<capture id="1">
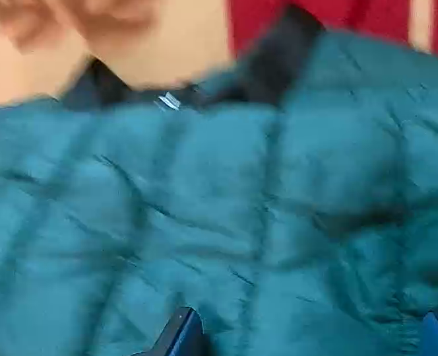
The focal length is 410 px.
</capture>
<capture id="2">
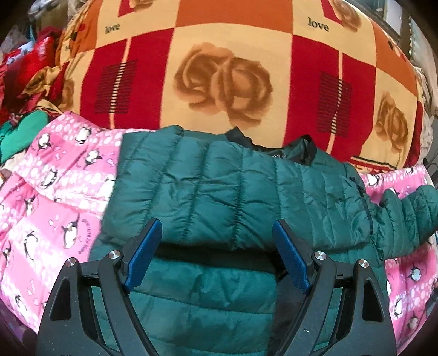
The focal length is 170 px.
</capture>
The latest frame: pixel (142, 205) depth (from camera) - 165 mm
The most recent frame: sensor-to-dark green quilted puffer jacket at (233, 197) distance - 184 mm
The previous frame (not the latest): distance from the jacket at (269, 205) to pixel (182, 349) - 63 mm
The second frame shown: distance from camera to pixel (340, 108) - 285 mm
